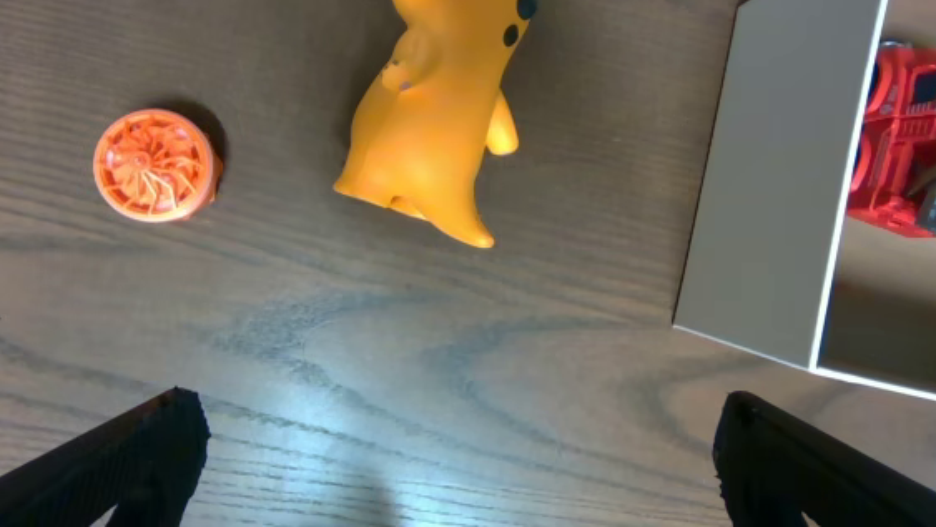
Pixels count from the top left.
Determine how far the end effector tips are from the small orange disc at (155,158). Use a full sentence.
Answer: Right now, the small orange disc at (155,158) is 21.2cm from the gripper tips.
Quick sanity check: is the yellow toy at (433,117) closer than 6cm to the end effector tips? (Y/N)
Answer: N
